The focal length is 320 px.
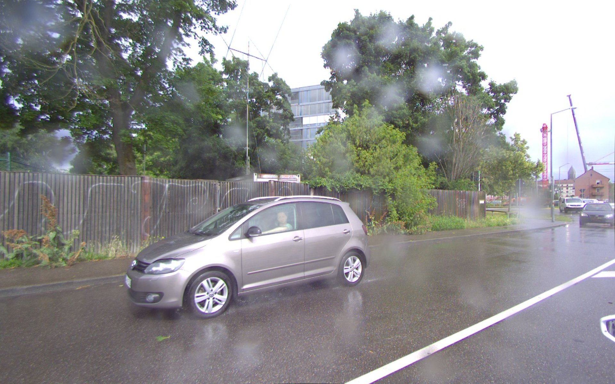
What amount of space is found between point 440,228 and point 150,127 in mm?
14606

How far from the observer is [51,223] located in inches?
288

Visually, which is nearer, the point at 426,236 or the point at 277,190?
the point at 277,190

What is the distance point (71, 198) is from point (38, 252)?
1.65 meters

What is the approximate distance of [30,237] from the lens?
7.25 metres

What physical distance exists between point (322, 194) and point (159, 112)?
874 cm

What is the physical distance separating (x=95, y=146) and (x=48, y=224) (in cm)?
1340

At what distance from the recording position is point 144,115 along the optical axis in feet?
49.1

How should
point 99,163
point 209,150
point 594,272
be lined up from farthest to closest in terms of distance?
point 209,150, point 99,163, point 594,272

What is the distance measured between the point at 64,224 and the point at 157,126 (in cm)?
789

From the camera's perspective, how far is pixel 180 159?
2727 cm

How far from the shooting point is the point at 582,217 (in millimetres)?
21283

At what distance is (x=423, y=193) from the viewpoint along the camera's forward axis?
15537mm

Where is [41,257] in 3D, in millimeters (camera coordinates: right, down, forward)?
(-5621, 1264, 6607)

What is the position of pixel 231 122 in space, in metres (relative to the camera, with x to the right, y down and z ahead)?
(-7.15, -6.24, 28.60)

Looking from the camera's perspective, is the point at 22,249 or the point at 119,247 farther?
the point at 119,247

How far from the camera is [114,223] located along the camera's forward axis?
27.3 feet

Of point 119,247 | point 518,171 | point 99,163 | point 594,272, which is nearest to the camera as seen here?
point 594,272

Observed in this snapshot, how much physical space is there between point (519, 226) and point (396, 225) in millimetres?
8435

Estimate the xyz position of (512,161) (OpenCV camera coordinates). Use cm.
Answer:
(2278, -351, 3539)

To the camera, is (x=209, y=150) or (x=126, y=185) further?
(x=209, y=150)

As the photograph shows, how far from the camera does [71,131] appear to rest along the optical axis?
15905mm

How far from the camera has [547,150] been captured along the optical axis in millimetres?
30242
